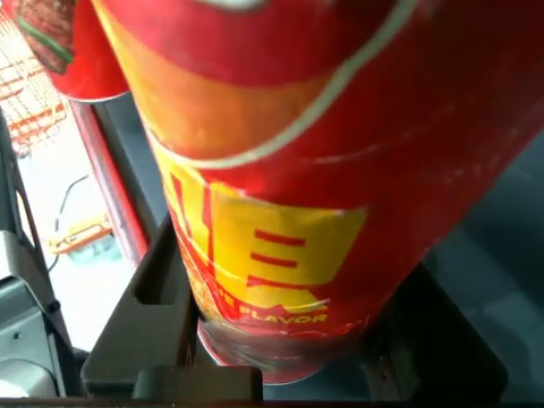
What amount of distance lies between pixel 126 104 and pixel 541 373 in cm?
26.9

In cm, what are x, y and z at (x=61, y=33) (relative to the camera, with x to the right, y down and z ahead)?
(-9.4, -7.7, 15.9)

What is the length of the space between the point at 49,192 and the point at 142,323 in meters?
1.449

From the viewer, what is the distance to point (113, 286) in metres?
1.098

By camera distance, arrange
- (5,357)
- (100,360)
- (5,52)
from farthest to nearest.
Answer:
(5,52) → (5,357) → (100,360)

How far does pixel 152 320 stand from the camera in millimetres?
77

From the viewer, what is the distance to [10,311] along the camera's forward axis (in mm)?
310

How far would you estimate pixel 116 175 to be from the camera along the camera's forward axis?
8.56 inches

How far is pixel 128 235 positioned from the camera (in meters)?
0.200

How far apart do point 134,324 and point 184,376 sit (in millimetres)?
19

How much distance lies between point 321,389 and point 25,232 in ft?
1.104

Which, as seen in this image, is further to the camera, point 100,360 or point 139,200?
point 139,200

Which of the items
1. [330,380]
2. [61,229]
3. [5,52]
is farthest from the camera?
[61,229]

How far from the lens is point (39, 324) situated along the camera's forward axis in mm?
309

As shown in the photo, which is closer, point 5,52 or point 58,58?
point 58,58

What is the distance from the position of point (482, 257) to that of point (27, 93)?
0.784 meters

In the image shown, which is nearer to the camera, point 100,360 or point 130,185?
point 100,360

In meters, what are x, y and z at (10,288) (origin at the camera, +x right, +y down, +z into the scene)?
(-0.229, 0.074, 0.308)

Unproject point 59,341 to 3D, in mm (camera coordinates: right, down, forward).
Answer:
(-186, 121, 311)

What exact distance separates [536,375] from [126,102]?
0.269m

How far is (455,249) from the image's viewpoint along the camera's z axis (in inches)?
7.73

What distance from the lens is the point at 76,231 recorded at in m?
1.127

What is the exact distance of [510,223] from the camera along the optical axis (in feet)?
0.664
